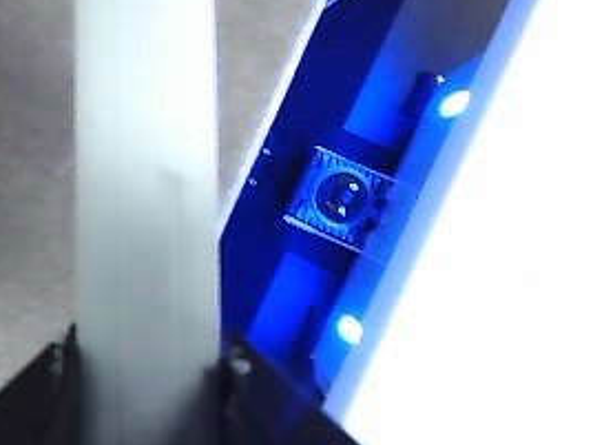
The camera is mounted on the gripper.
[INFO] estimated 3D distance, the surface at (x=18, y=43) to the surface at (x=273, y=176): 681 mm
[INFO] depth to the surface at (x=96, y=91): 112 mm
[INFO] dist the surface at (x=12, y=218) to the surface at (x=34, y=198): 8 mm
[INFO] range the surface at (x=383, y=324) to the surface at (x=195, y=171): 167 mm
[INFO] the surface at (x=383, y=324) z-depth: 275 mm
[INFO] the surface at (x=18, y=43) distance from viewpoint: 251 mm
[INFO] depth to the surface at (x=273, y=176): 931 mm
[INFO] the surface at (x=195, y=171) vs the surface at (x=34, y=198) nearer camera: the surface at (x=195, y=171)
